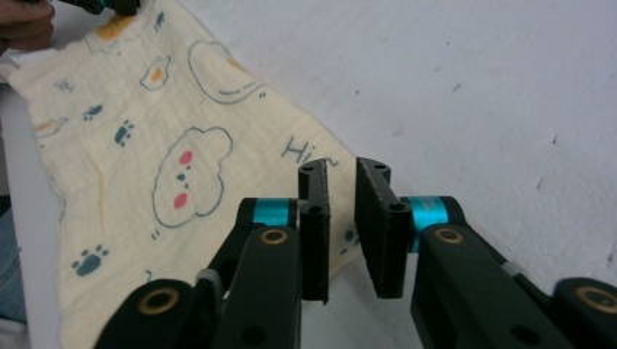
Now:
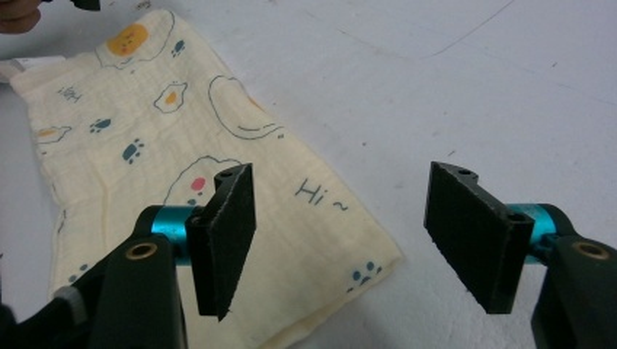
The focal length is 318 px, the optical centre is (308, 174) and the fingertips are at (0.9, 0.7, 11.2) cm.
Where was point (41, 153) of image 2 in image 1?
[40, 147]
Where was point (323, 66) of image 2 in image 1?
[309, 13]
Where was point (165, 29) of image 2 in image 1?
[147, 5]
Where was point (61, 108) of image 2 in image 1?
[57, 100]
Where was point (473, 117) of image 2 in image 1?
[481, 42]
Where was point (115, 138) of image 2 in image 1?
[107, 123]
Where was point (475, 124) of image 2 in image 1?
[483, 51]
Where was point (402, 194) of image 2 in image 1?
[401, 140]
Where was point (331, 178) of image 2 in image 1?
[318, 132]
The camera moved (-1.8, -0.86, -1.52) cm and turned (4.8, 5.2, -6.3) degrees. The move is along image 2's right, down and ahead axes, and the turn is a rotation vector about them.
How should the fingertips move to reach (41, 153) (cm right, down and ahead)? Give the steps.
Match in image 1: (40, 147)
Lens distortion: small
Corrected for the turn = (40, 147) rotated by (-4.8, -5.2, 6.3) degrees = (-7, 139)
Parallax in x = -7 - 41 = -48 px
Pixels from centre = -7 - 308 = -315 px
Depth = (focal length * move right - pixels from centre * move ahead) / parallax = (318 * (-1.8) - (-315) * (-1.52)) / (-48) = (-572.4 - 478.8) / (-48) = -1051.2 / (-48) = 21.9 cm
Right of the camera ~ -18.6 cm
Down from the camera ~ -1.4 cm
Offset = (right, down, depth) - fingertips = (-18.6, -1.4, 21.9) - (0.9, 0.7, 11.2) = (-19.5, -2.1, 10.7) cm
Between the fingers? no
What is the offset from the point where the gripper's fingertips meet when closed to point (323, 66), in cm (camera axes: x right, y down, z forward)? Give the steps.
Match in image 1: (309, 13)
Lens distortion: small
Corrected for the turn = (309, 13) rotated by (-4.8, -5.2, 6.3) degrees = (296, 44)
Parallax in x = 296 - 323 = -27 px
Pixels from centre = 296 - 308 = -12 px
Depth = (focal length * move right - pixels from centre * move ahead) / parallax = (318 * (-1.8) - (-12) * (-1.52)) / (-27) = (-572.4 - 18.24) / (-27) = -590.64 / (-27) = 21.9 cm
Right of the camera = (x - centre x) * depth / focal length = (323 - 308) * 21.9 / 318 = 1.0 cm
Down from the camera = (y - centre y) * depth / focal length = (66 - 174) * 21.9 / 318 = -7.4 cm
Offset = (right, down, depth) - fingertips = (1.0, -7.4, 21.9) - (0.9, 0.7, 11.2) = (0.1, -8.1, 10.7) cm
Between the fingers? no
